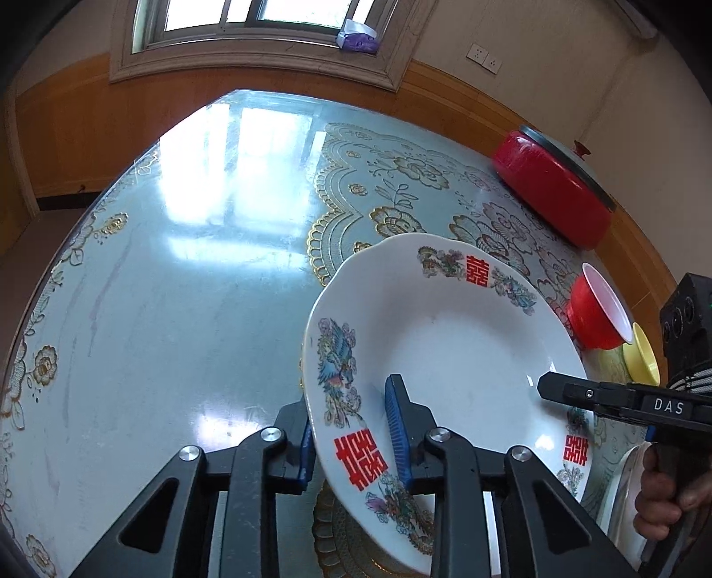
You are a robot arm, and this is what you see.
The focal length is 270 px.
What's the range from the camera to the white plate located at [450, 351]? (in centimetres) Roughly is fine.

16

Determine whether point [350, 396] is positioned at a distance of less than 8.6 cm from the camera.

no

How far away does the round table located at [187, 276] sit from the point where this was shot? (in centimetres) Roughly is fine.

15

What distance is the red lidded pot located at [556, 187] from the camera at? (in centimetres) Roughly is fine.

37

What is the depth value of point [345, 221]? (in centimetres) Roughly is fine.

22

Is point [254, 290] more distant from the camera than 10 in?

no

